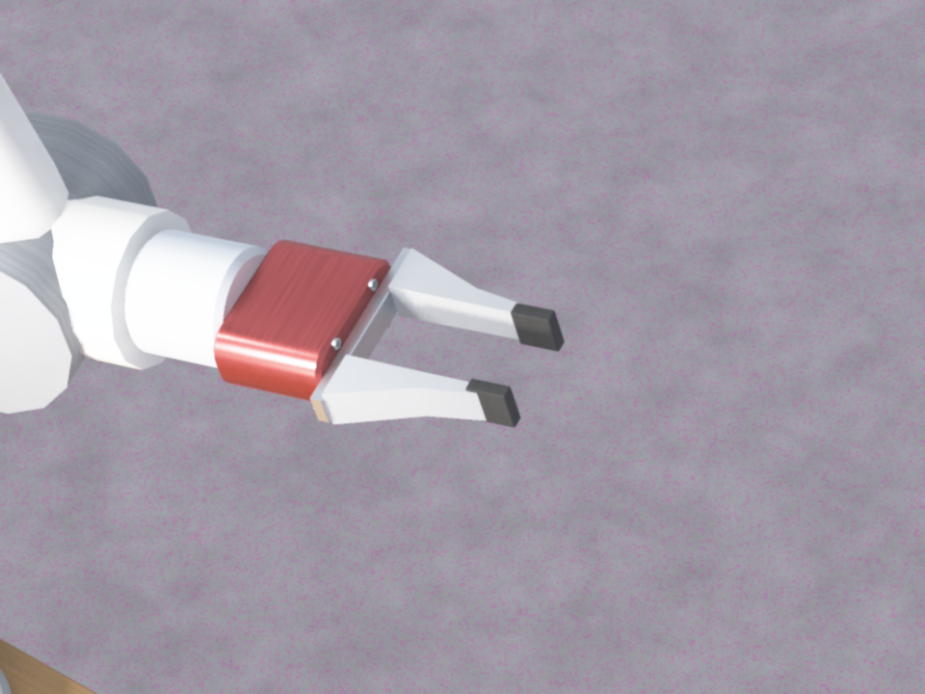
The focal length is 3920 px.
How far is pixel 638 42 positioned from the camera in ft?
12.46

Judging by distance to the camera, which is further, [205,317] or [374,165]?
[374,165]

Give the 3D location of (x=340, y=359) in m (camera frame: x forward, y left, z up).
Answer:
(1.616, 0.050, -0.005)

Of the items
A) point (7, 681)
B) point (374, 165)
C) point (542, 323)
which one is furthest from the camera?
point (374, 165)

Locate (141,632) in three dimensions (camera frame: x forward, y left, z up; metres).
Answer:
(3.249, 0.267, -0.237)

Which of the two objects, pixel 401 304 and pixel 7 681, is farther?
pixel 7 681

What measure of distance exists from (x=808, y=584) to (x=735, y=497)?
0.12 metres

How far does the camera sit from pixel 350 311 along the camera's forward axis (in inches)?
63.89

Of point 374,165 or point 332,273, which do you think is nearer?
point 332,273

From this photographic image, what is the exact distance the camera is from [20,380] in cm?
168.8

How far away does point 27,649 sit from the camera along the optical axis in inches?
127.52

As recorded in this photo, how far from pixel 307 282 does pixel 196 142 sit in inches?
82.06

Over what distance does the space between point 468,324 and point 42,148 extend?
200 mm

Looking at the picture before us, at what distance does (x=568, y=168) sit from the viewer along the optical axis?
3665 millimetres

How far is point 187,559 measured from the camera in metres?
3.31

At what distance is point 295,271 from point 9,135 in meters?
0.13

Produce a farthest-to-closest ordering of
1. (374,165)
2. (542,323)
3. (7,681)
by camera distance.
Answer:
(374,165), (7,681), (542,323)

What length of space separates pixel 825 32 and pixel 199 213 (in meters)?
0.65

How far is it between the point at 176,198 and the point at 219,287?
2.02 metres

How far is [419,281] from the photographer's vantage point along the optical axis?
5.354 ft

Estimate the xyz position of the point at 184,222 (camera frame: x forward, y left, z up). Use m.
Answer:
(1.690, 0.120, 0.054)

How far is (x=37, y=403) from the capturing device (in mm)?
1694

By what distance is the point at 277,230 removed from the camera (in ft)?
11.85
